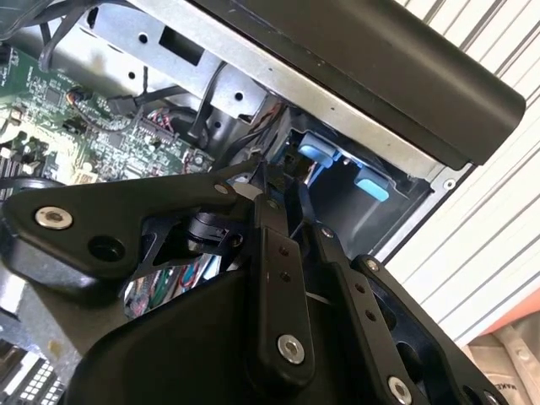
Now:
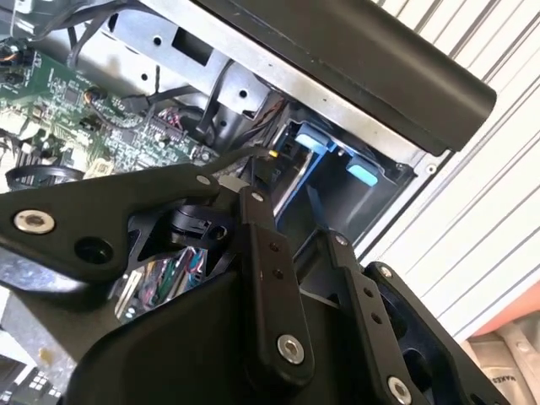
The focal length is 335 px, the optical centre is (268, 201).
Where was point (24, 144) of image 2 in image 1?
[3, 149]
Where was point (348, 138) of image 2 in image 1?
[355, 149]
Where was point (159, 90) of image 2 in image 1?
[148, 90]
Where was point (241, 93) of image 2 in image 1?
[237, 95]
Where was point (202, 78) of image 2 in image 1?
[193, 79]
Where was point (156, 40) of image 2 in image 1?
[142, 38]
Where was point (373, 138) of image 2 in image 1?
[385, 150]
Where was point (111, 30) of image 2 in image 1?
[91, 26]
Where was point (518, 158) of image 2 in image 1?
[526, 160]
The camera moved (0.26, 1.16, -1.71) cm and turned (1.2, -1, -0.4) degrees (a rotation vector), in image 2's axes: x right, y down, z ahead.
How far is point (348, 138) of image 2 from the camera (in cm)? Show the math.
Same point in image 1: (355, 149)
Lens distortion: small
With the camera's turn undone = (355, 149) rotated by (-1.2, 1, 0.4) degrees = (361, 157)
Disparity in y = 157 - 138 = 19 px
Pixels from centre = 157 - 201 = -44 px
Depth = (focal length · move down - pixels from centre · move ahead) / disparity = (335 · 1.16 - (-44) · (-1.71)) / 19 = (388.6 - 75.24) / 19 = 313.36 / 19 = 16.5 cm
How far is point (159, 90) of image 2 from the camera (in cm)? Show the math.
Same point in image 1: (148, 90)
Lens distortion: small
With the camera's turn undone = (148, 90) rotated by (-1.2, 1, 0.4) degrees = (156, 98)
Disparity in y = 98 - 90 = 8 px, too small to triangulate
Depth ≈ 29.3 cm
